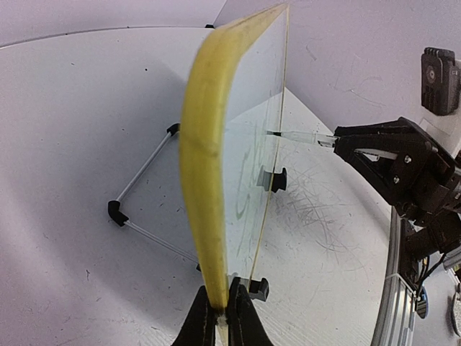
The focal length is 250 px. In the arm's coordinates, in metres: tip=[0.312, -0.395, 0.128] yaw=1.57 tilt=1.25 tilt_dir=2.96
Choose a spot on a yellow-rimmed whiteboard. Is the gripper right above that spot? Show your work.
Yellow-rimmed whiteboard: at (215, 102)
Spot straight below the gripper: (155, 320)
Gap right in the image ≈ -0.040 m, ignoring height (the point only appears right of the landing spot because of the viewpoint)
Gap up in the image ≈ 0.008 m
Image right, in the arm's axes = (cos(yaw), sin(yaw)) = (cos(1.57), sin(1.57)) = (0.001, 1.000)
Image up, in the arm's axes = (-sin(yaw), cos(yaw)) = (-1.000, 0.001)
Move = gap right * image right + gap up * image up = -0.040 * (0.001, 1.000) + 0.008 * (-1.000, 0.001) = (-0.008, -0.040) m
Goal = tip + move = (0.312, -0.395) + (-0.008, -0.040) = (0.304, -0.435) m
Distance to move = sqrt((-0.008)^2 + (-0.040)^2) = 0.041 m
Lined up (within 0.02 m)? 0.041 >= 0.02, so no
